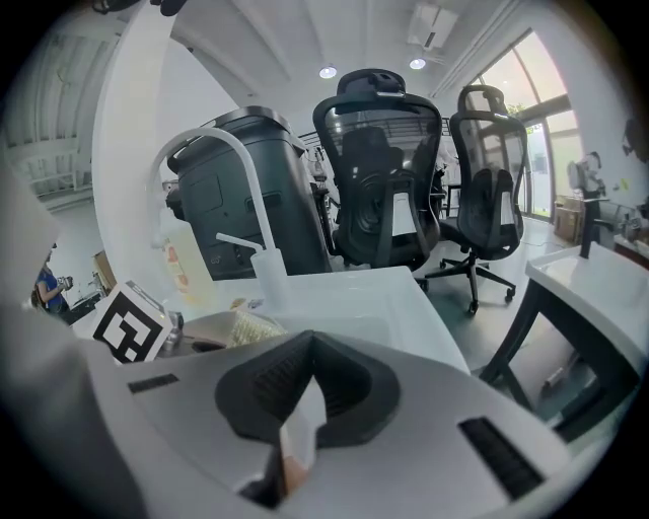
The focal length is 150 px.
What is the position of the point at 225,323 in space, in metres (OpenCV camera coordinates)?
(-0.184, 0.130, 0.265)

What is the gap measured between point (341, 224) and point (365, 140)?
1.116ft

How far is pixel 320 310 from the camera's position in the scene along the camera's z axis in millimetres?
263

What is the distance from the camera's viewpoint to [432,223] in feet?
1.946

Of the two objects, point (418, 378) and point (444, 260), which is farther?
point (444, 260)

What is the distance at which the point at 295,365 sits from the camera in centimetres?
8.2

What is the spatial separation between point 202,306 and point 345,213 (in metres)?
0.588

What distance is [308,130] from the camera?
159.62 inches

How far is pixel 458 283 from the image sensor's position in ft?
2.973

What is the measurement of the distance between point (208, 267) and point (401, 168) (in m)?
0.856

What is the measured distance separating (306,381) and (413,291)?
218mm

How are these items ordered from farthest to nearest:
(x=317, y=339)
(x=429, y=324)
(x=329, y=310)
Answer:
(x=329, y=310) → (x=429, y=324) → (x=317, y=339)

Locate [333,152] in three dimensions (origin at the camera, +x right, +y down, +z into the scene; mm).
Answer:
(54, -382, 484)

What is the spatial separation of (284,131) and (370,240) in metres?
0.541

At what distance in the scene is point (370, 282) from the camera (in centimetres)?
28.9

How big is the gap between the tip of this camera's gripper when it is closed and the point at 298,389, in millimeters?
43

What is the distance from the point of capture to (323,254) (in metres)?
0.653

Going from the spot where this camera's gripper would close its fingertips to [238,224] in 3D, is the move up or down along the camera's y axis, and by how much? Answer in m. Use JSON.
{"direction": "up", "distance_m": 0.172}

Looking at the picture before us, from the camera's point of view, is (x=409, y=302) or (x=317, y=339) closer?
(x=317, y=339)

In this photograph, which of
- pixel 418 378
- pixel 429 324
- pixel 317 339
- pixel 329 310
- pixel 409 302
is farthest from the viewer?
pixel 329 310

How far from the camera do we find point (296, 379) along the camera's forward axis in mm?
83

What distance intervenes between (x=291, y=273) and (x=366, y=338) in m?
0.393

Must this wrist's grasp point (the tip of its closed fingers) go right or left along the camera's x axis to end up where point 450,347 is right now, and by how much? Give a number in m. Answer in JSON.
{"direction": "right", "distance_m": 0.146}

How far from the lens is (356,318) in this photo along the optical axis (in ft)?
0.756

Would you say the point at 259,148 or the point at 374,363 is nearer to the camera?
the point at 374,363

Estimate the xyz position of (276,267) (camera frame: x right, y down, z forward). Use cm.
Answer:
(-7.3, 1.5, 26.1)

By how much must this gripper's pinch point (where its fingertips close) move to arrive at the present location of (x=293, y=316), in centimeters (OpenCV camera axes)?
(-3.7, 5.1, 15.6)
